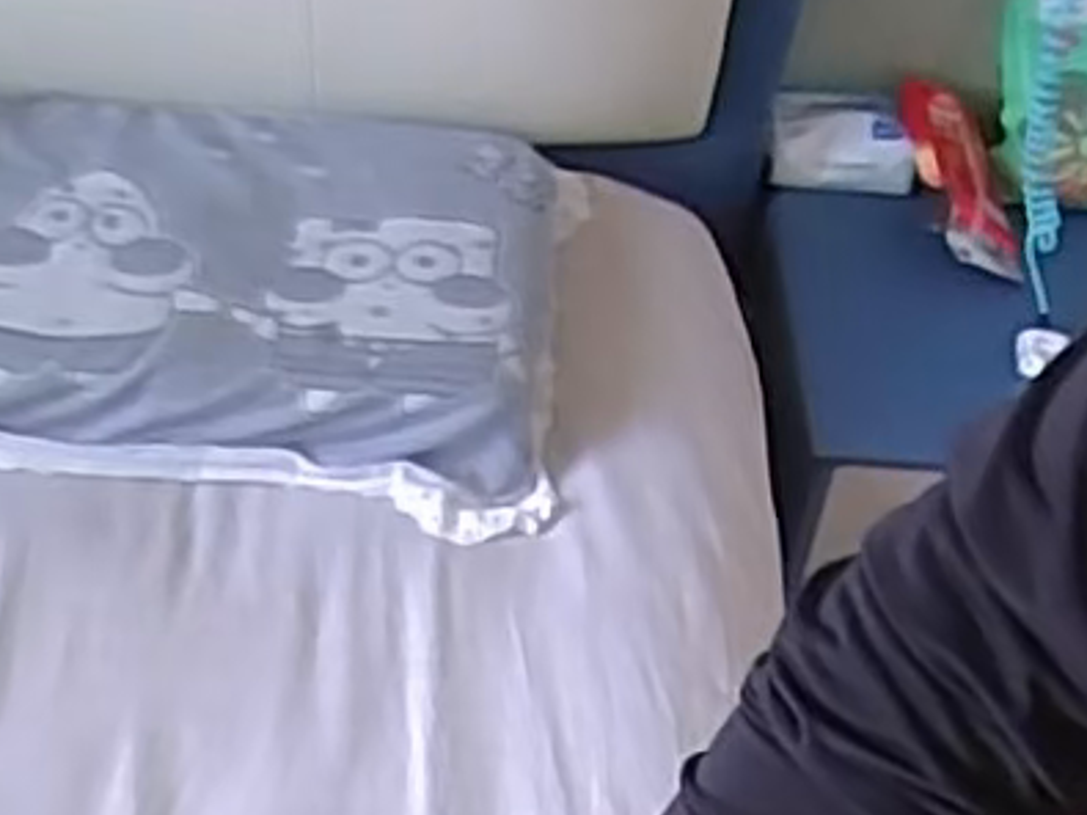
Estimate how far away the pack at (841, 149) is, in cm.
144.2
